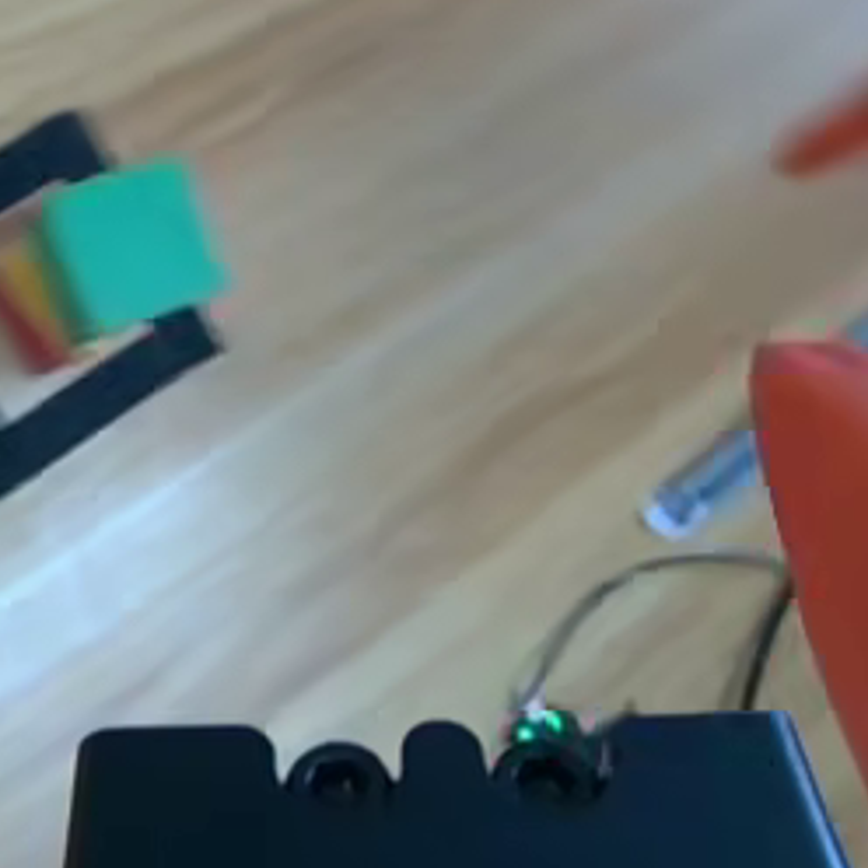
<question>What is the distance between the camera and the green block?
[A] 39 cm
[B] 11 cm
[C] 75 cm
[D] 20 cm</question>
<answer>A</answer>
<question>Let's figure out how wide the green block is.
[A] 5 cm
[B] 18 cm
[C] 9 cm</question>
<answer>A</answer>
